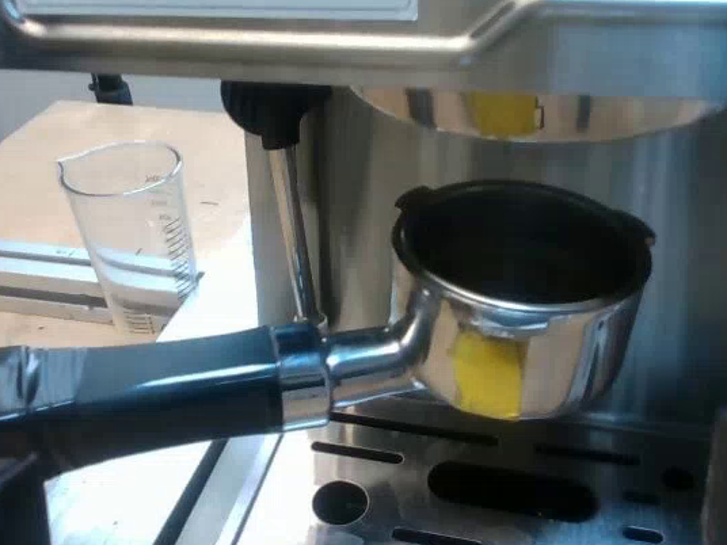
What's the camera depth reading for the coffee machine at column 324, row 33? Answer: about 13.4 cm
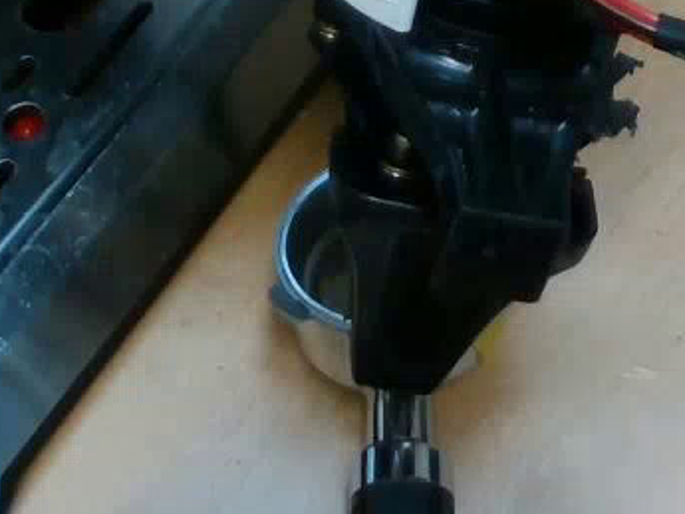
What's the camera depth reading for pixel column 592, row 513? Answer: about 30.6 cm
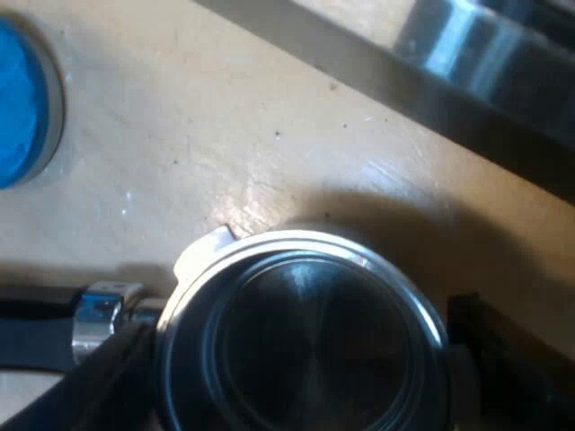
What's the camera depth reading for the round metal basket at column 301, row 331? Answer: about 13.1 cm
